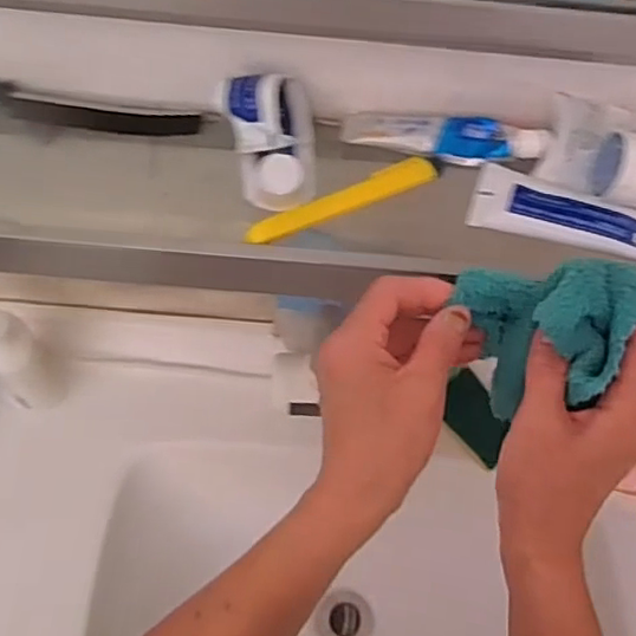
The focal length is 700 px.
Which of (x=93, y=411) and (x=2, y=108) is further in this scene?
(x=93, y=411)

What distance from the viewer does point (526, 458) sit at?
0.37 m

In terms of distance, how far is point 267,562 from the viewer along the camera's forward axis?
343 mm

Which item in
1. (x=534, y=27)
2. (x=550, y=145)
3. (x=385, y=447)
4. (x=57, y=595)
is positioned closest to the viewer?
(x=385, y=447)

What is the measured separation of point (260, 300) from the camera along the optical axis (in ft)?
2.27

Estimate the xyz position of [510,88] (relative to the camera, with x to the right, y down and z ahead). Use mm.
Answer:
(123, -147, 453)

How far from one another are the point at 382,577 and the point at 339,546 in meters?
0.44

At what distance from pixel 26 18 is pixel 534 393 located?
451 mm

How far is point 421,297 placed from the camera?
389 millimetres

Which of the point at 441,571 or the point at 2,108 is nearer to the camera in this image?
the point at 2,108

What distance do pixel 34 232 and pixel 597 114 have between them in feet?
1.18

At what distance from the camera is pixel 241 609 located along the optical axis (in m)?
0.34

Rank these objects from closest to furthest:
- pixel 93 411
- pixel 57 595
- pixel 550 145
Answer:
pixel 550 145, pixel 57 595, pixel 93 411

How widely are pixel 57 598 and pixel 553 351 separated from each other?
0.49 metres

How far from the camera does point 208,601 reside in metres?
0.35

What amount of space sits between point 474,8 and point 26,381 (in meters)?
0.52

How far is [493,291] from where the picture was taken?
388mm

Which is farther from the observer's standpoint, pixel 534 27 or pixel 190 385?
pixel 190 385

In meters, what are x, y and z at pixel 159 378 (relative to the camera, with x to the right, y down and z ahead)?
(-0.161, 0.062, 0.708)

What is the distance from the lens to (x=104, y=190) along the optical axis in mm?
454

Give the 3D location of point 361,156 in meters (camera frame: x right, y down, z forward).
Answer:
(0.029, -0.110, 0.480)

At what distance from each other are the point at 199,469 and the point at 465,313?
1.270ft

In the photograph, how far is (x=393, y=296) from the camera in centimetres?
37.4
